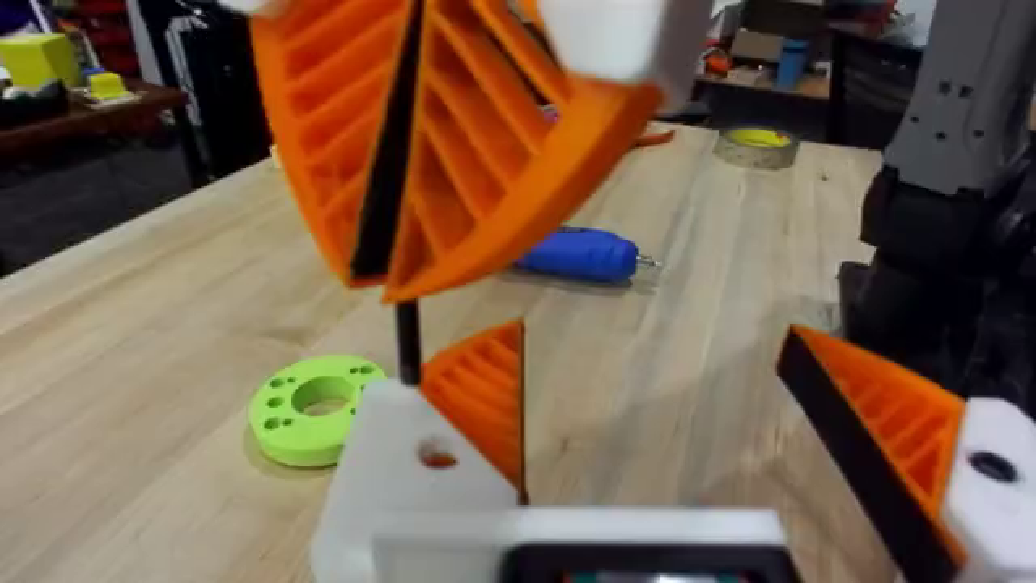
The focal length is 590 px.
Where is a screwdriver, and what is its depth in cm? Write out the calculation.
Pixel: (585, 253)
Edges: (586, 278), (592, 229)
Span in the image = √((592 − 586)² + (278 − 229)²) = 49 px
True span ≈ 4.4 cm
Depth = focal length × true span ÷ span in the image = 590 × 4.4 ÷ 49 = 53.0 cm
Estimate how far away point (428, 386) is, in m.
0.137
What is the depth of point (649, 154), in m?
0.822
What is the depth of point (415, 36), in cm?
12.3
